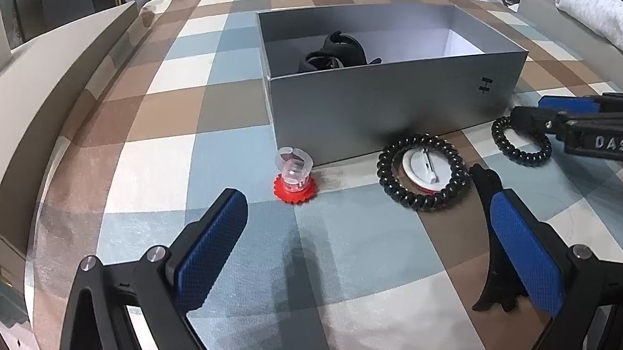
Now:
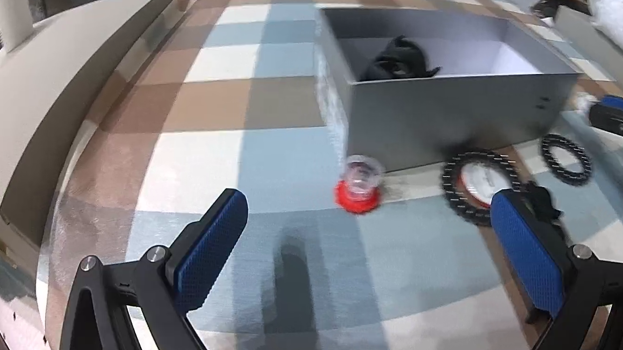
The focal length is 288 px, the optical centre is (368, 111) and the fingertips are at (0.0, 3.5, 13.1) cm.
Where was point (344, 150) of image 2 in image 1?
[277, 143]
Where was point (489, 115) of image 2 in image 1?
[428, 100]
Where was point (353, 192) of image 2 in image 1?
[288, 183]
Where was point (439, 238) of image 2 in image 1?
[377, 225]
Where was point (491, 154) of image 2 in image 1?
[434, 139]
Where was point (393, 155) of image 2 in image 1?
[328, 146]
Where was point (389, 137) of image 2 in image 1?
[319, 129]
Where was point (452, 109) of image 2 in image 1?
[381, 96]
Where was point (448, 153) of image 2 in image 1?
[388, 142]
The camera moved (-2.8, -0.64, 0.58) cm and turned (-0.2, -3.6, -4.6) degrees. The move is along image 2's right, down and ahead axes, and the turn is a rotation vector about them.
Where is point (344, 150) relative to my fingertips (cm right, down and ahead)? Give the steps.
Same point in image 1: (277, 143)
Lens distortion: small
Without the rotation = (277, 143) rotated by (0.2, 3.6, 4.6) degrees = (294, 135)
Shift in x = 294 - 344 = -50 px
Pixels from centre = 294 - 368 = -74 px
Depth = (focal length × move right - pixels from centre × move ahead) / shift = (288 × (-2.8) - (-74) × 0.58) / (-50) = (-806.4 - (-42.92)) / (-50) = -763.48 / (-50) = 15.3 cm
Right of the camera = (x - centre x) × depth / focal length = (344 - 368) × 15.3 / 288 = -1.3 cm
Down from the camera = (y - centre y) × depth / focal length = (150 - 111) × 15.3 / 288 = 2.1 cm
Offset = (right, down, depth) - fingertips = (-1.3, 2.1, 15.3) - (0.0, 3.5, 13.1) = (-1.3, -1.4, 2.2) cm
If I closed now, would that point be between the fingertips? no
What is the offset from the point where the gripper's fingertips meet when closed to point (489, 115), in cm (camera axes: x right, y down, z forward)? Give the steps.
Same point in image 1: (428, 100)
Lens distortion: too large to triangulate
Depth by eye ≈ 16.4 cm
Right of the camera ≈ 7.4 cm
Down from the camera ≈ 0.2 cm
Offset = (right, down, depth) - fingertips = (7.4, 0.2, 16.4) - (0.0, 3.5, 13.1) = (7.4, -3.3, 3.3) cm
If I closed now, would that point be between the fingertips? no
